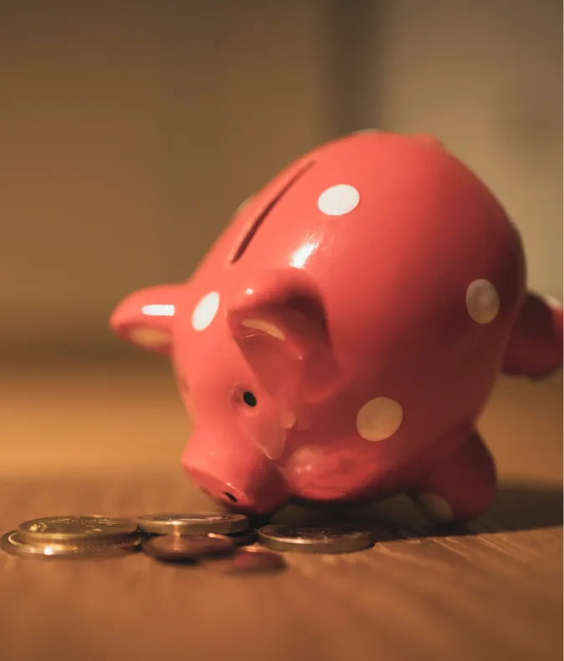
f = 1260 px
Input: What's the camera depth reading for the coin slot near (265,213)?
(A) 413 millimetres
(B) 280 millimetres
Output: B
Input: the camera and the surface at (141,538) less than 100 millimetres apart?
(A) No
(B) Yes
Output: A
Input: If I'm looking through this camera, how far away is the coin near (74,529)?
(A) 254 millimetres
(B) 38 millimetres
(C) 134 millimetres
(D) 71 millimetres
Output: A
